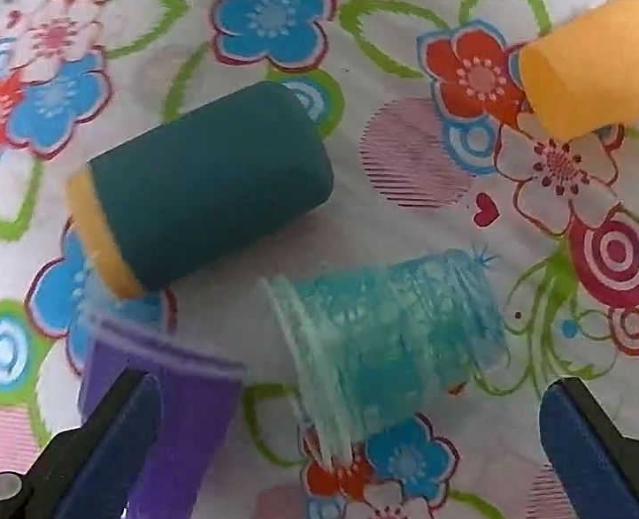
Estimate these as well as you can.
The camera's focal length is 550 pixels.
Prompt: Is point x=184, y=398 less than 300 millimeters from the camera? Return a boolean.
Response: True

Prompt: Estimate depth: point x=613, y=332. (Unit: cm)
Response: Approximately 23.7 centimeters

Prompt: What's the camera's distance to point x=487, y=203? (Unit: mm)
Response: Approximately 260 millimeters

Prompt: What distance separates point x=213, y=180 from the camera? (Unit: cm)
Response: Approximately 21.9 centimeters

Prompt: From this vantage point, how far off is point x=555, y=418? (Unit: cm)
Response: Approximately 10.6 centimeters

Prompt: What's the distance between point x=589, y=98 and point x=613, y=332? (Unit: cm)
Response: Approximately 11.4 centimeters

